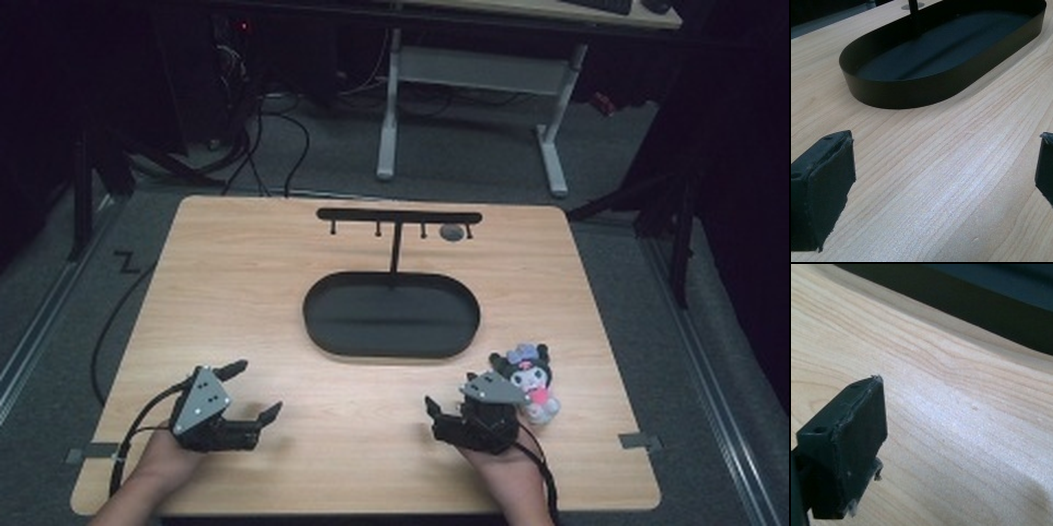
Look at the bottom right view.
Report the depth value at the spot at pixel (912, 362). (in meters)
0.16 metres
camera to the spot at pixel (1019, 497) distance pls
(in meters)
0.12 metres
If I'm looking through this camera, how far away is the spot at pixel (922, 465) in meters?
0.13 metres
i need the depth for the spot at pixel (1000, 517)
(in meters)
0.11 metres
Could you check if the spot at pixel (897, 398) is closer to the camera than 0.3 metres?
yes
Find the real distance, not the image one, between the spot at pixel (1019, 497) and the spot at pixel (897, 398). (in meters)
0.07 metres
